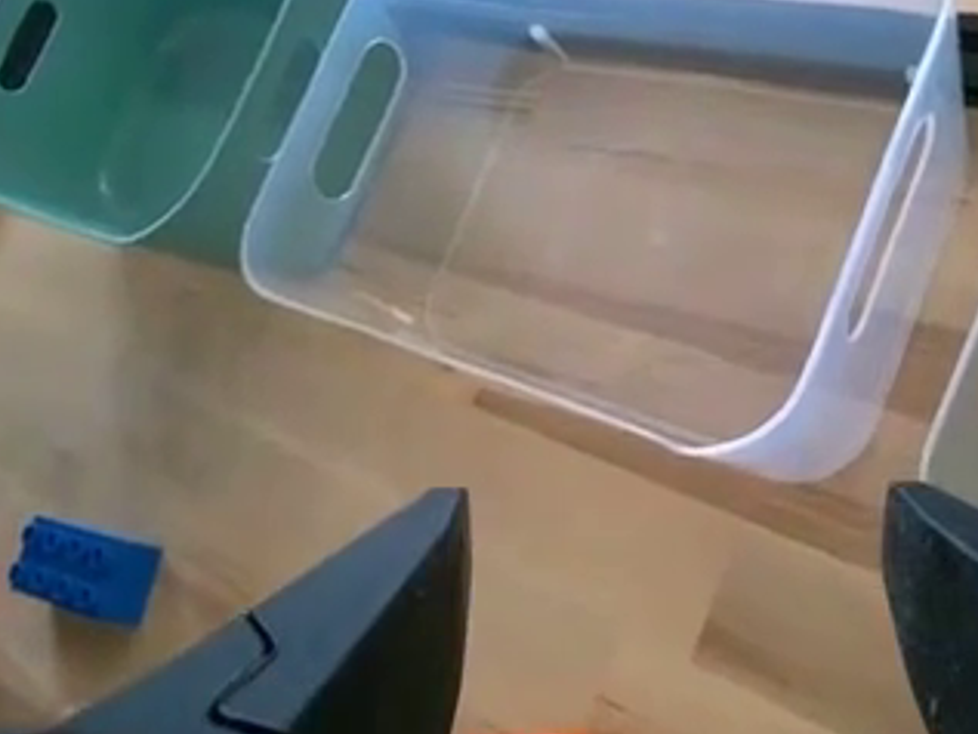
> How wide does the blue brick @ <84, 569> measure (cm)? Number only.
3.2
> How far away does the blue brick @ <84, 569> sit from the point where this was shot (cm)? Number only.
40.3
